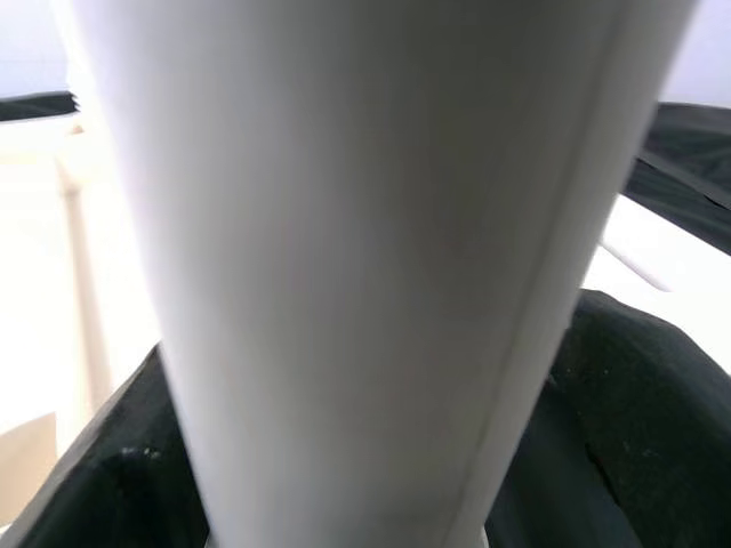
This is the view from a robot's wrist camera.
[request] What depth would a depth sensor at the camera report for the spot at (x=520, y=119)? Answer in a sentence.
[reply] The distance from the camera to the spot at (x=520, y=119) is 4.6 centimeters.
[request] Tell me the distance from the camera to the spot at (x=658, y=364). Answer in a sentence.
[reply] The z-distance from the camera to the spot at (x=658, y=364) is 6.3 centimeters.
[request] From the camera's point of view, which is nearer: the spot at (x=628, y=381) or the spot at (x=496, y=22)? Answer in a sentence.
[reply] Depth-wise, of the spot at (x=628, y=381) and the spot at (x=496, y=22), the nearer is the spot at (x=496, y=22).
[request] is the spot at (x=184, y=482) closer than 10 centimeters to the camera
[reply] yep
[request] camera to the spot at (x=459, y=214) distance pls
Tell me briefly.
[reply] The spot at (x=459, y=214) sits 4.7 centimeters from the camera.
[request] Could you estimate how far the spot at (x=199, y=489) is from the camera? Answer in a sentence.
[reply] The spot at (x=199, y=489) appears at a camera distance of 6.5 centimeters.
